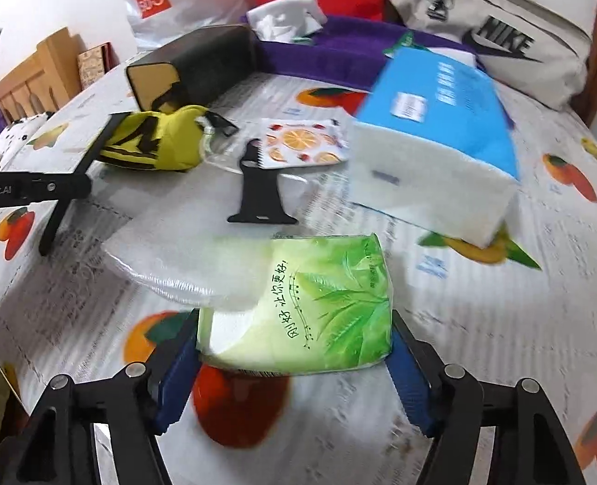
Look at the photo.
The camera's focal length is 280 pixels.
Which is farther away in this picture, point (467, 94) or the green tissue pack at (326, 309)? Point (467, 94)
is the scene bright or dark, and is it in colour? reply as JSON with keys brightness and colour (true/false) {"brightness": "bright", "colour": true}
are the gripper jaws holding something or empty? holding a green pack
Which is closest to the camera between point (172, 185) and the fruit-print tablecloth at (497, 341)? The fruit-print tablecloth at (497, 341)
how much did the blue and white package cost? Can't tell its cost from the photo.
